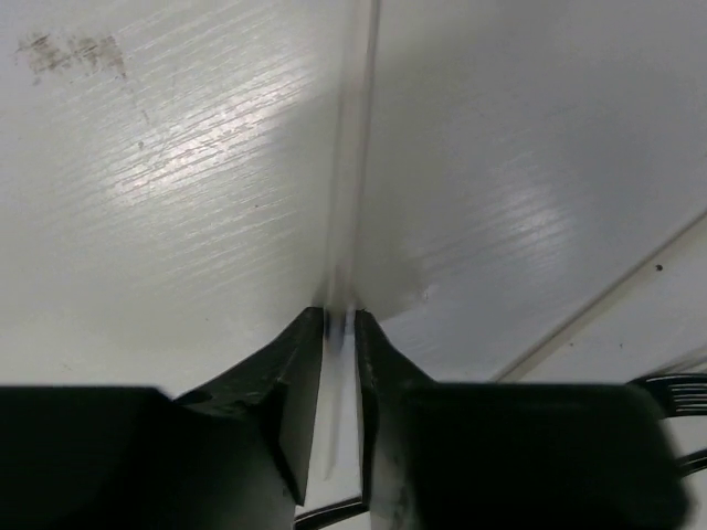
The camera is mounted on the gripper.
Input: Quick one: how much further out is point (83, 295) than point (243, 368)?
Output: Around 56 millimetres.
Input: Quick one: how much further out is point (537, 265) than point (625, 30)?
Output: Around 31 millimetres.
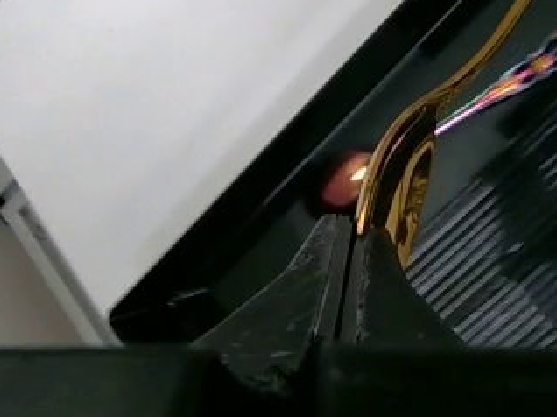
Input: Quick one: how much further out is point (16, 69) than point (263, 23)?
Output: Around 73 millimetres.
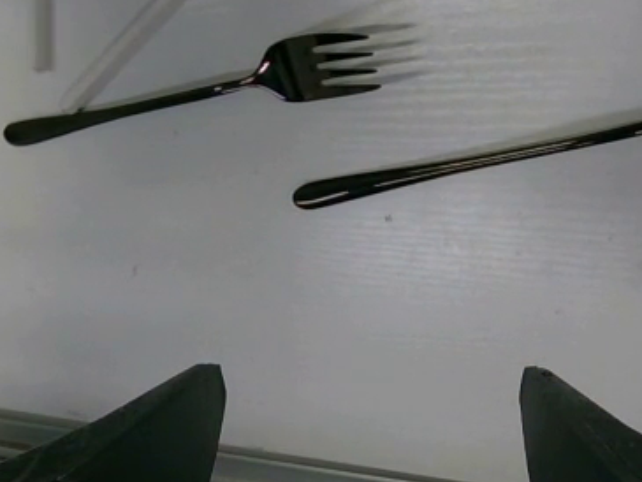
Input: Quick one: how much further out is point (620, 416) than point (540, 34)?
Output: Around 43 millimetres.
